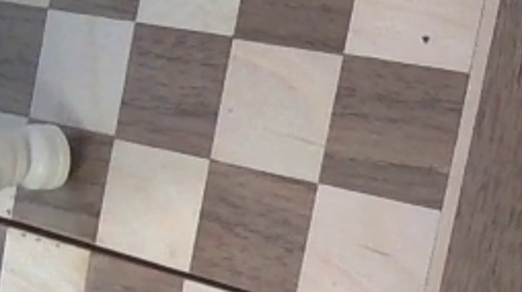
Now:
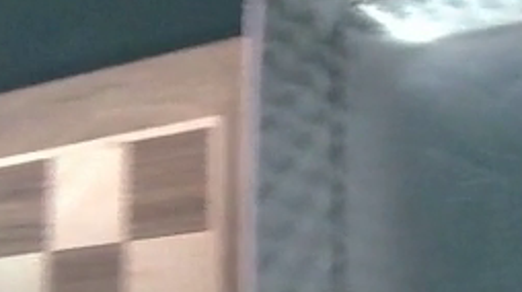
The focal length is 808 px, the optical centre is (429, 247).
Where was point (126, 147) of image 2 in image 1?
out of view
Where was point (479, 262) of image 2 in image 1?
out of view
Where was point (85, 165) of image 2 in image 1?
out of view
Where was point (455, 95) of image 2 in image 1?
out of view
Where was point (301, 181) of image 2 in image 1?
out of view
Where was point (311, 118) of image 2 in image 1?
out of view
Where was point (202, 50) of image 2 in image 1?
out of view
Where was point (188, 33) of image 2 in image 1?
out of view
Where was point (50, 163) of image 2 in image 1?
out of view
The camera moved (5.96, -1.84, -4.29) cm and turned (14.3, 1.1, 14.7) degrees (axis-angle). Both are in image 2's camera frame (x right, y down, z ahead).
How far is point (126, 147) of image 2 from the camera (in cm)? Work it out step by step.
Same point in image 1: out of view, so can't triangulate
Depth: about 23.7 cm
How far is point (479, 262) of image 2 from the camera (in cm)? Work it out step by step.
Same point in image 1: out of view, so can't triangulate
Depth: about 21.3 cm
